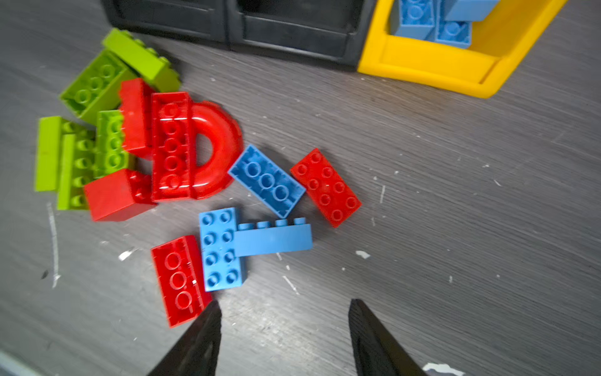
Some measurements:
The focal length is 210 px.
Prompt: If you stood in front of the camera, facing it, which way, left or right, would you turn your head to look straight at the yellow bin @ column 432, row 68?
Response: left

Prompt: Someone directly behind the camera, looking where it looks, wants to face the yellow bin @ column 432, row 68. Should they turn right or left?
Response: right

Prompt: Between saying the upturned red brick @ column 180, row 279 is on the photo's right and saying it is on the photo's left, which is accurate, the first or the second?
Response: the second

